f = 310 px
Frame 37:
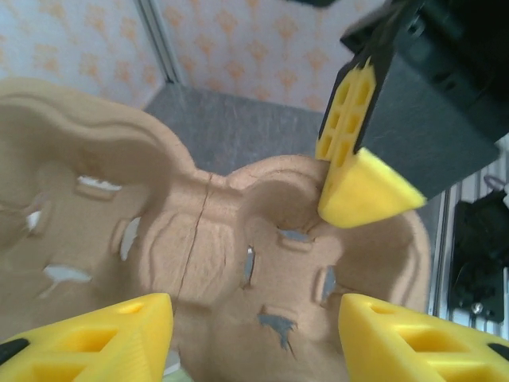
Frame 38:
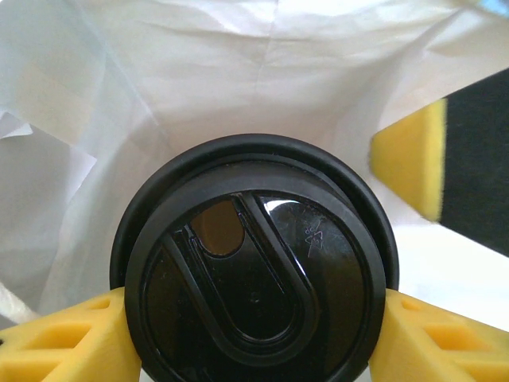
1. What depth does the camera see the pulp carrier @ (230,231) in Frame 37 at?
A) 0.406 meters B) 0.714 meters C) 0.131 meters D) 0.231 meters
C
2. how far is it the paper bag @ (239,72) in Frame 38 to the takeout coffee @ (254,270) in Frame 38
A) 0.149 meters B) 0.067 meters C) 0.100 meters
A
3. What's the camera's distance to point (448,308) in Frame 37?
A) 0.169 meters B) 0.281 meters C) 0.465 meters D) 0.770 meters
C
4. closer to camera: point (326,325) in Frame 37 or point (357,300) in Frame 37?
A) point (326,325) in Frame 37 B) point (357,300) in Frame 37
B
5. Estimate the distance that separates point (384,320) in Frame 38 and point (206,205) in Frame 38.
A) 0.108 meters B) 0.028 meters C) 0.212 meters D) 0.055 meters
D
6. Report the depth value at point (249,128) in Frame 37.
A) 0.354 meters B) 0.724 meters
B
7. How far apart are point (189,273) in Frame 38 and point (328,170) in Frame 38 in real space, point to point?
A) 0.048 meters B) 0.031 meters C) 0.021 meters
A
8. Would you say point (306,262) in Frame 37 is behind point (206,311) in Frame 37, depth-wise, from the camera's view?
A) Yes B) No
A
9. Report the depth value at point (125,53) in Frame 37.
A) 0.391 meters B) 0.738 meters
B
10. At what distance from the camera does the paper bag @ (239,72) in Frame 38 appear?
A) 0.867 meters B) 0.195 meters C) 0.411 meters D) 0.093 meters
B
